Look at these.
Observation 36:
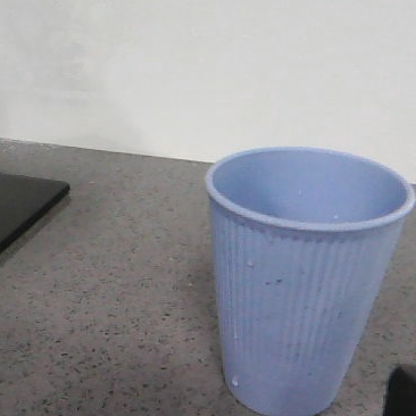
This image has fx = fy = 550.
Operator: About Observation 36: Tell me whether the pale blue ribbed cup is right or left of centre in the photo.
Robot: right
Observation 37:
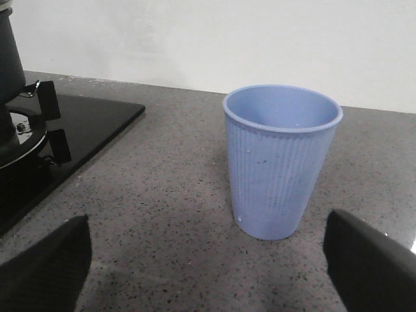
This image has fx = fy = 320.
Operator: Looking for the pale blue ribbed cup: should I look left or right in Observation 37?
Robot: right
